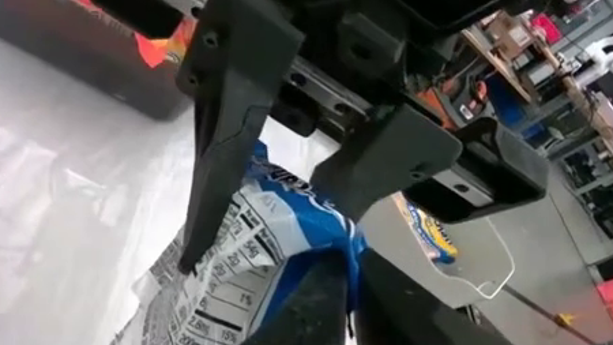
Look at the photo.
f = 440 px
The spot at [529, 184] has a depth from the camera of 6 inches.
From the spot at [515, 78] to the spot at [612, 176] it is 92 inches.
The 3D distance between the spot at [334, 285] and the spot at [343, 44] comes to 3 inches.
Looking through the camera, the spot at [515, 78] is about 128 inches away.
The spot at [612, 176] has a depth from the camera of 183 inches.
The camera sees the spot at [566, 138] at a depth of 139 inches.
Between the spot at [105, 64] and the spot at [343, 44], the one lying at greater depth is the spot at [105, 64].
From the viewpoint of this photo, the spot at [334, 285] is 3 inches away.
